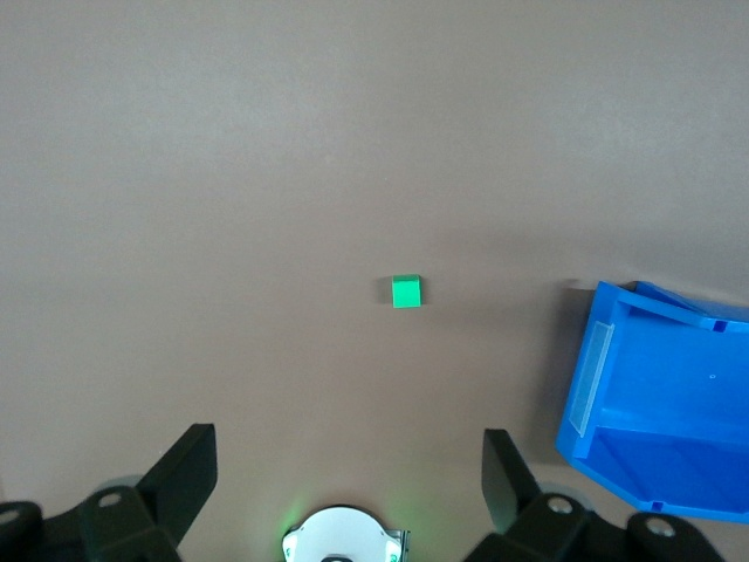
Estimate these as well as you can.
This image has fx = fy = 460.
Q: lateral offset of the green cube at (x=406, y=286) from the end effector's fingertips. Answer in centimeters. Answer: Right: 4.6 cm.
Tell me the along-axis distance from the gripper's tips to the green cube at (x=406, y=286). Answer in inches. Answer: About 16.5 in.
